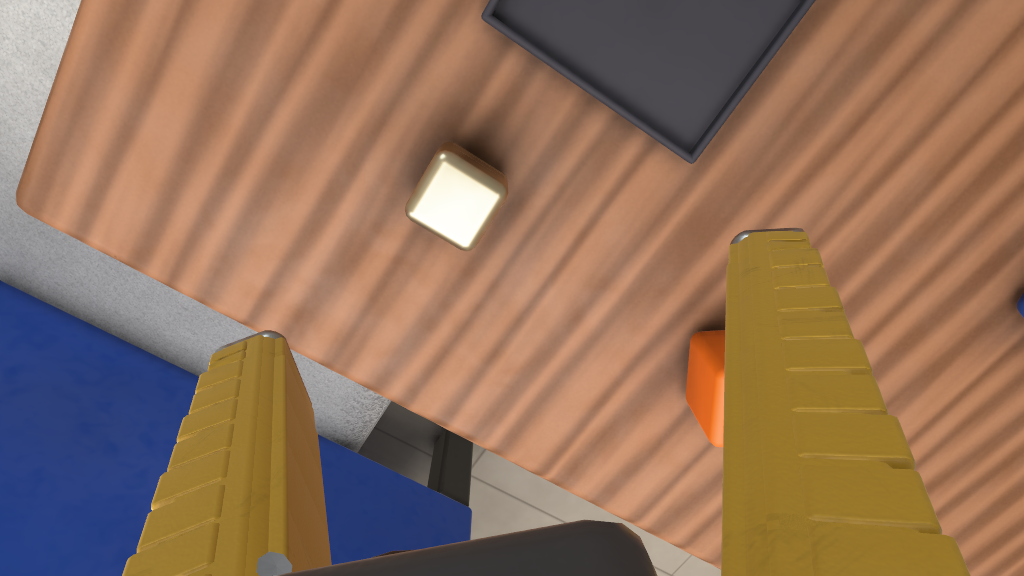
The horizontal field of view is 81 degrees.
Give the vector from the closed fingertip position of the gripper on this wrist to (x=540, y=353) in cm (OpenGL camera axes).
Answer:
(1.7, -2.8, -18.6)

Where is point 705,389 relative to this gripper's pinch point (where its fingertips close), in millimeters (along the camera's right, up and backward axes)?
(106, -45, -157)

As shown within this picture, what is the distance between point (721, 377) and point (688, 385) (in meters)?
0.049

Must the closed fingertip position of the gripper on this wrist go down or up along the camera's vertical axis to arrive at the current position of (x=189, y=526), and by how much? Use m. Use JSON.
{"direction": "down", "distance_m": 0.026}

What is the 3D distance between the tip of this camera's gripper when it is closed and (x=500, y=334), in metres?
0.182

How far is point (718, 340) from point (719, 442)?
0.055 meters

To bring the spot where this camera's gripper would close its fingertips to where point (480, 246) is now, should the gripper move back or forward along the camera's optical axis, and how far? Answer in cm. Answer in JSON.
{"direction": "forward", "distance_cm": 16.1}

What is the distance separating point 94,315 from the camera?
970 mm

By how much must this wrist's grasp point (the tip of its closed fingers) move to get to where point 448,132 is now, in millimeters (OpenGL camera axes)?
(-32, 90, -137)

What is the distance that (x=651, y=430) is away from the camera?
1.237 ft

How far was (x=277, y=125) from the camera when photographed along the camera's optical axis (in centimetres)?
30.4

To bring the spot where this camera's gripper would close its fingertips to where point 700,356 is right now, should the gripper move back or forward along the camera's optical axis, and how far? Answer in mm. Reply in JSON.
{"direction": "forward", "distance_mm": 162}

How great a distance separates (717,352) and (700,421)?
0.043 meters

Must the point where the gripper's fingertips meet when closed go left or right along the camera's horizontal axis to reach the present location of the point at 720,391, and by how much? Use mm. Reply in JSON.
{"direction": "right", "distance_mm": 109}

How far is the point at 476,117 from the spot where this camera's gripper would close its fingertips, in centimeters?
16.7

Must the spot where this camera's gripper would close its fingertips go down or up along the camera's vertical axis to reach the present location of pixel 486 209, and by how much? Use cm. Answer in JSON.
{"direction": "up", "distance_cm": 4.8}

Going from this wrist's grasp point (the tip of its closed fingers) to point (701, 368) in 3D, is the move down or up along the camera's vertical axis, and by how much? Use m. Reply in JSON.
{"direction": "down", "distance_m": 0.034}

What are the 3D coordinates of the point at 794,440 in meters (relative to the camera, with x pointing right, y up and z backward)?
(0.038, -0.021, -0.081)

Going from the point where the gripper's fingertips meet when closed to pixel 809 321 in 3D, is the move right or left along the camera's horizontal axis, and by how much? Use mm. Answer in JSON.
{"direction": "right", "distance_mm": 54}

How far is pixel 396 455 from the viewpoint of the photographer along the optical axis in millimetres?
1350
